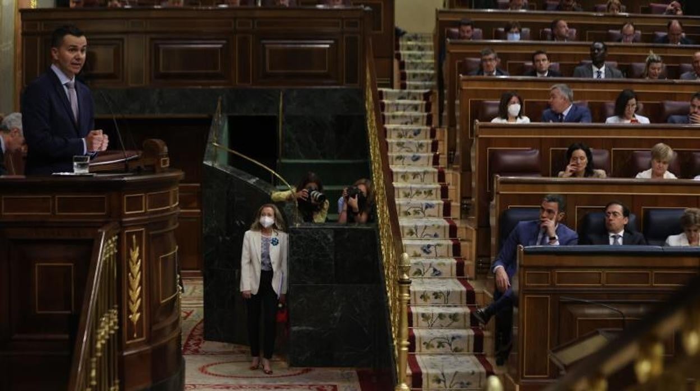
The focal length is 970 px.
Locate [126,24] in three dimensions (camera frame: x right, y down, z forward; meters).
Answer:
(-2.11, -1.61, 9.18)

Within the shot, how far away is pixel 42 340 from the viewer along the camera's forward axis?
384cm

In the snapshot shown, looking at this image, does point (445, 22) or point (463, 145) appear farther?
point (445, 22)

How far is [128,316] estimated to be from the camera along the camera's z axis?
4.06m

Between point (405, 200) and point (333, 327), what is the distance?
3.59 ft

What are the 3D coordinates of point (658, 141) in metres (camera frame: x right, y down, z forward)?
(2.14, -0.37, 6.74)

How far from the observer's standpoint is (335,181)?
8.83m

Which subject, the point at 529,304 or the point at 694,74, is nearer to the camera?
the point at 529,304

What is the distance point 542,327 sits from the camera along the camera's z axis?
192 inches

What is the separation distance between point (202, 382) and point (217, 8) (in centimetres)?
416

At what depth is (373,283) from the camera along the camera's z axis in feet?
22.8

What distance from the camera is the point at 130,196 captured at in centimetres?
398

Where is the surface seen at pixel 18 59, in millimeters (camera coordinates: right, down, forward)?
(-3182, -1312, 9359)

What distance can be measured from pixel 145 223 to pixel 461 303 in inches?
105

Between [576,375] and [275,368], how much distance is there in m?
5.49

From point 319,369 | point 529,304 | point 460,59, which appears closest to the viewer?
point 529,304

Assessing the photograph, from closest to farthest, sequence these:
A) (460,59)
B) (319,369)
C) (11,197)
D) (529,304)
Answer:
(11,197) < (529,304) < (319,369) < (460,59)

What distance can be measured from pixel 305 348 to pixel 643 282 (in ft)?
9.07

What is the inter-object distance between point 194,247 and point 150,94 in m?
1.87

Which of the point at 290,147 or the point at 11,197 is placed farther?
the point at 290,147

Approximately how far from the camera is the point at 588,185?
5.89 metres

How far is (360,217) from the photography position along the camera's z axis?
709cm

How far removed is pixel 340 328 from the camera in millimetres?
6902
